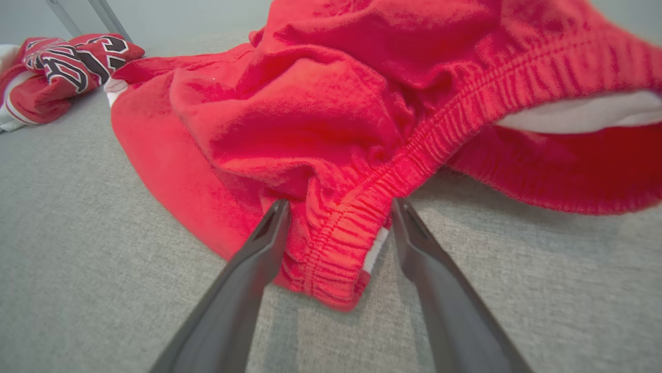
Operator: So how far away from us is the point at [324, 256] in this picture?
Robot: 9.4 cm
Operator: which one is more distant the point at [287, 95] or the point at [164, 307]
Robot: the point at [164, 307]
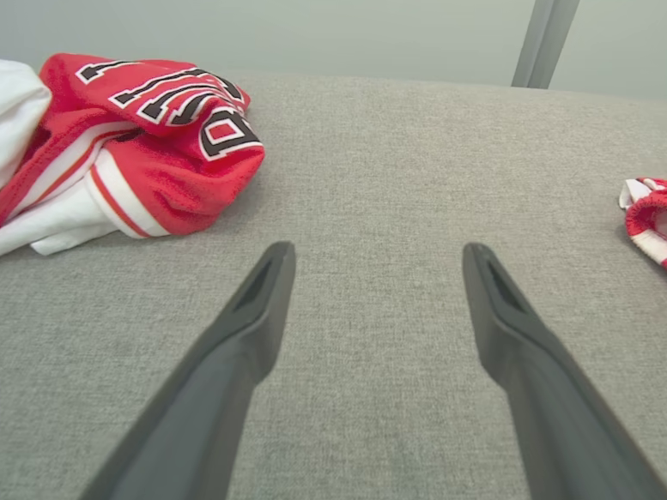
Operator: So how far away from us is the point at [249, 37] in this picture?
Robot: 66.5 cm
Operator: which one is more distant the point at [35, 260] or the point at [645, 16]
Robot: the point at [645, 16]
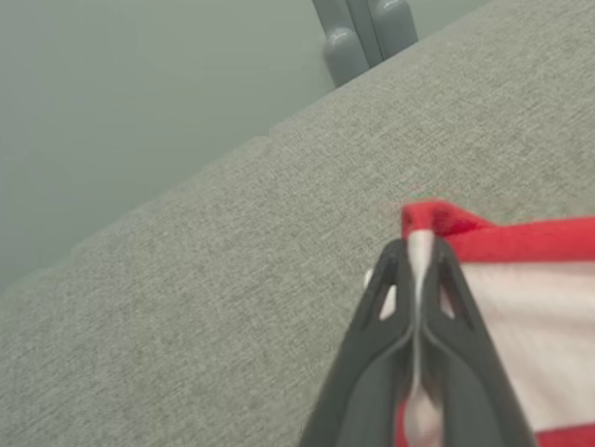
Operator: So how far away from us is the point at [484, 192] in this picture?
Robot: 14.7 cm
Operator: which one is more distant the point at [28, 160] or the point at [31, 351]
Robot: the point at [28, 160]
